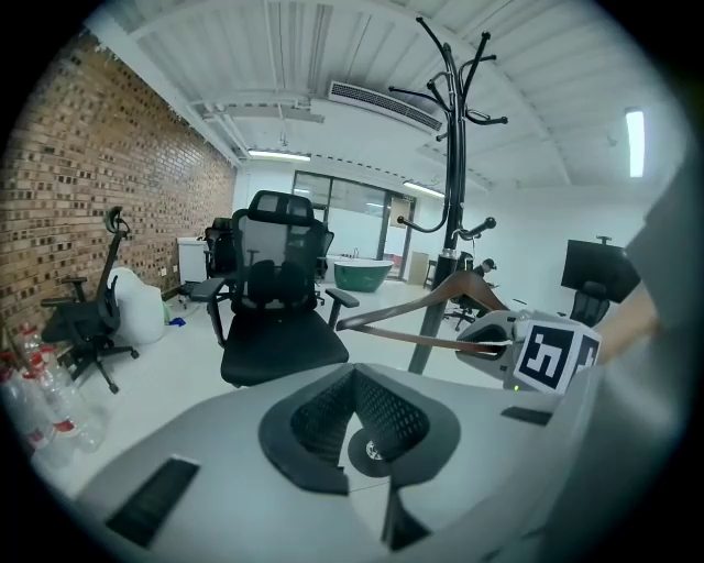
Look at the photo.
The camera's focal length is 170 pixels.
What's the distance to pixel (315, 264) from the camera position, in mm?
Answer:
1005 mm
What's the spatial distance between pixel (315, 264) and pixel (458, 155), in mm?
Answer:
875 mm
camera to pixel (315, 315) distance pls
Measure in mm.
Answer:
997 mm
How far into the scene is pixel (204, 214), counting from the camera, in mm?
Answer:
2431 mm
What is the depth value of pixel (254, 364), in mm?
Answer:
514 mm
